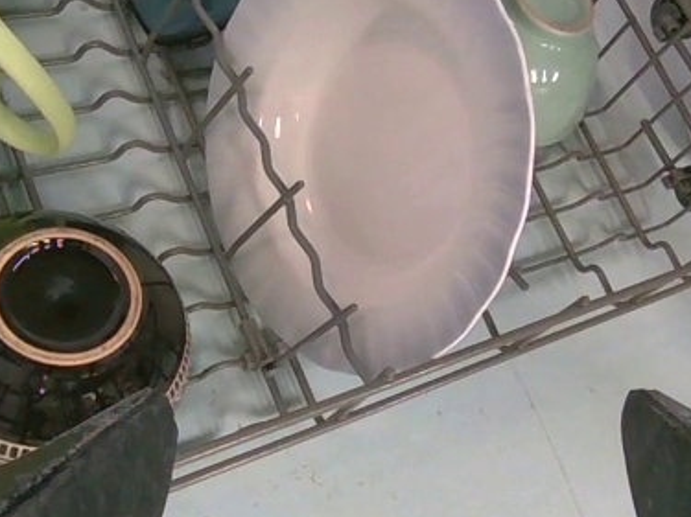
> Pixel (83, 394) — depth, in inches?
11.1 inches
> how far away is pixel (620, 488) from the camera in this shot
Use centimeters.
41.2 centimeters
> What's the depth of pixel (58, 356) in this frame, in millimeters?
276 millimeters
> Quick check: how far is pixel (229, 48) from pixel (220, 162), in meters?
0.051 meters
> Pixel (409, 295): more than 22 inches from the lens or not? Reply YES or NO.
NO
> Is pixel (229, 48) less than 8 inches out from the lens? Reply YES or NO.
NO
